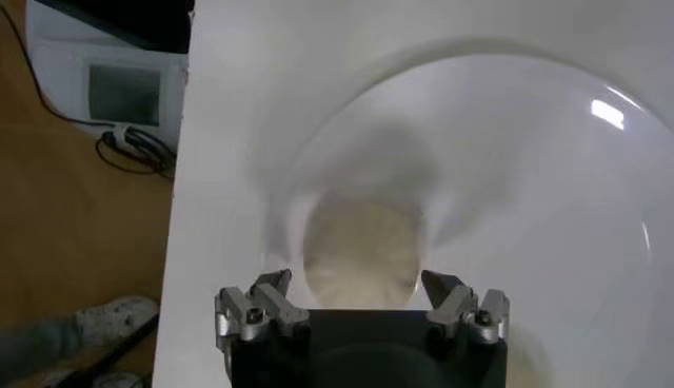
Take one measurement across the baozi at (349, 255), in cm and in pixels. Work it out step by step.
Actual size: about 8.3 cm
Edge pixels: (304, 255), (417, 255)
Size in the image = 417 - 304 = 113 px
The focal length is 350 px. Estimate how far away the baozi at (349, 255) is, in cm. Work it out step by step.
Distance from the camera = focal length * actual size / size in the image = 350 * 8.3 / 113 = 25.7 cm
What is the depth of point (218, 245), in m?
0.27
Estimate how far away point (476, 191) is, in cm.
25.5
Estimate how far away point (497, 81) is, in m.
0.24
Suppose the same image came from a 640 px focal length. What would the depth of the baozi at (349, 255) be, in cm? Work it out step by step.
Distance from the camera = focal length * actual size / size in the image = 640 * 8.3 / 113 = 47.0 cm
